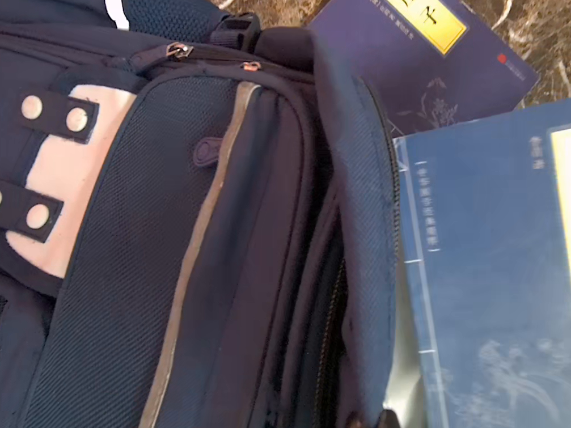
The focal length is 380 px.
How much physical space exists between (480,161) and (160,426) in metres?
0.196

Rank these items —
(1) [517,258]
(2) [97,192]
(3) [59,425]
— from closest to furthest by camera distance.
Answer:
(1) [517,258] < (3) [59,425] < (2) [97,192]

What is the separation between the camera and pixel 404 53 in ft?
1.099

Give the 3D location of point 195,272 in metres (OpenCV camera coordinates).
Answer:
(-0.044, 0.029, 0.216)

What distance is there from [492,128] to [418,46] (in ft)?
0.649

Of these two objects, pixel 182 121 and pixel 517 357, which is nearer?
pixel 517 357

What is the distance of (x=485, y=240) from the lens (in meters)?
0.168

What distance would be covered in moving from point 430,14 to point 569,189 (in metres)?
0.243

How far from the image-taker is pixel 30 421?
239 millimetres

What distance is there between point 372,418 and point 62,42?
0.315 meters

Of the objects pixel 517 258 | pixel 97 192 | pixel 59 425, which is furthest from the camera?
pixel 97 192

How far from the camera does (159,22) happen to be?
0.300 m

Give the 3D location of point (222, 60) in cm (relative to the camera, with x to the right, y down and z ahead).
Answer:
(-3.7, -9.4, 26.5)

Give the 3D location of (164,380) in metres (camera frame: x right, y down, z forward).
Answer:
(-0.057, 0.078, 0.209)

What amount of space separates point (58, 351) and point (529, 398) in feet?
0.817

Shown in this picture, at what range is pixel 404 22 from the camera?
33.7cm

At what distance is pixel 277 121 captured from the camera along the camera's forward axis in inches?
8.41

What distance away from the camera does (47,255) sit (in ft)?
0.888

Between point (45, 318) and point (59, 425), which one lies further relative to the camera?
point (45, 318)

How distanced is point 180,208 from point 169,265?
0.099 feet

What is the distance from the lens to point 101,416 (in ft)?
0.725

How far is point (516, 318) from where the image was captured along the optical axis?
16.3cm

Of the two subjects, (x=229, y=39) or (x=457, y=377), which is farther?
(x=229, y=39)
